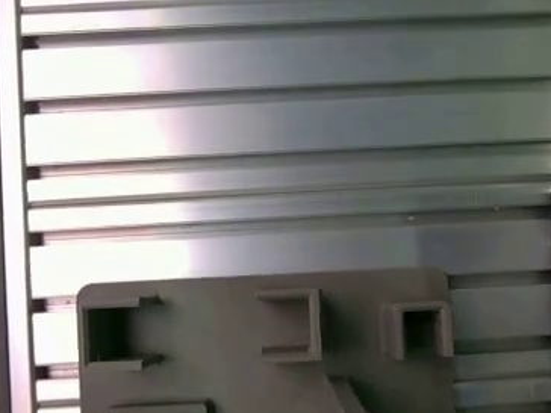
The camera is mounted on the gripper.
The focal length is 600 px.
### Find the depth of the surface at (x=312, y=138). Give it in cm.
36.8 centimeters

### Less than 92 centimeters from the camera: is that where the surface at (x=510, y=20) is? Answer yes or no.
Yes

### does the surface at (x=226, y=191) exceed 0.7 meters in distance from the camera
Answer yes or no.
No

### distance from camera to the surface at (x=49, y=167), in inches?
14.7 inches

